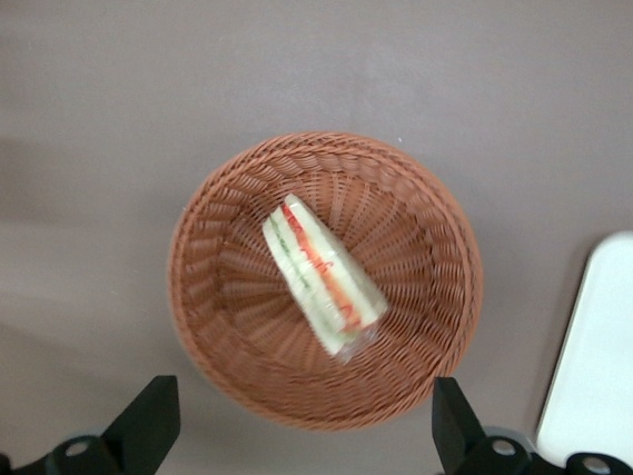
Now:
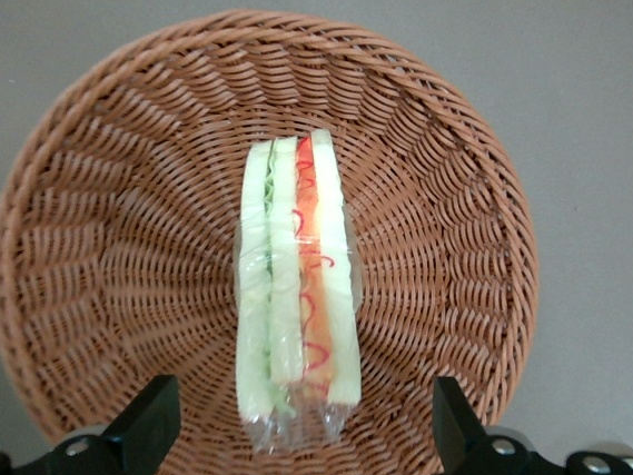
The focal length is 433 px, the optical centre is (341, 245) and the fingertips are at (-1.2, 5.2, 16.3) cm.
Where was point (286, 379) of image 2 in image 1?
[339, 331]
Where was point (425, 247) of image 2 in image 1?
[408, 231]
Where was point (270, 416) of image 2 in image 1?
[343, 347]
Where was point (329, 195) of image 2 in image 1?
[311, 229]
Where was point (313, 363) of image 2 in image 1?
[347, 315]
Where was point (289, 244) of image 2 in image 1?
[308, 267]
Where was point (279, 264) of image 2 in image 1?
[309, 280]
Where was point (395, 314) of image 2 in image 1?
[403, 278]
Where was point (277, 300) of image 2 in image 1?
[317, 298]
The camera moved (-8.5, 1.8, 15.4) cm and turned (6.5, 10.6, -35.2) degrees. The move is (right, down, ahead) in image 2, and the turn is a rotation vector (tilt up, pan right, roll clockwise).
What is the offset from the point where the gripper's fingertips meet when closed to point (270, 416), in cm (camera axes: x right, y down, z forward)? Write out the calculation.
Same point in image 1: (343, 347)
Lens distortion: small
Without the rotation = (343, 347) rotated by (-6.5, -10.6, 35.2) degrees = (187, 358)
Shift in x = 187 - 270 = -83 px
Pixels from centre = 187 - 341 = -154 px
Depth = (focal length × move right - pixels from centre × move ahead) / shift = (433 × (-8.5) - (-154) × 15.4) / (-83) = (-3680.5 - (-2371.6)) / (-83) = -1308.9 / (-83) = 15.8 cm
Right of the camera = (x - centre x) × depth / focal length = (270 - 341) × 15.8 / 433 = -2.6 cm
Down from the camera = (y - centre y) × depth / focal length = (416 - 245) × 15.8 / 433 = 6.2 cm
Offset = (right, down, depth) - fingertips = (-2.6, 6.2, 15.8) - (-1.2, 5.2, 16.3) = (-1.4, 1.0, -0.5) cm
Between the fingers? yes
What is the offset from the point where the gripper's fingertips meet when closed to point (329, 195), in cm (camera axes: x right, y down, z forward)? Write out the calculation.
Same point in image 1: (311, 229)
Lens distortion: small
Without the rotation = (311, 229) rotated by (-6.5, -10.6, 35.2) degrees = (234, 236)
Shift in x = 234 - 329 = -95 px
Pixels from centre = 234 - 341 = -107 px
Depth = (focal length × move right - pixels from centre × move ahead) / shift = (433 × (-8.5) - (-107) × 15.4) / (-95) = (-3680.5 - (-1647.8)) / (-95) = -2032.7 / (-95) = 21.4 cm
Right of the camera = (x - centre x) × depth / focal length = (329 - 341) × 21.4 / 433 = -0.6 cm
Down from the camera = (y - centre y) × depth / focal length = (195 - 245) × 21.4 / 433 = -2.5 cm
Offset = (right, down, depth) - fingertips = (-0.6, -2.5, 21.4) - (-1.2, 5.2, 16.3) = (0.6, -7.7, 5.1) cm
Between the fingers? no
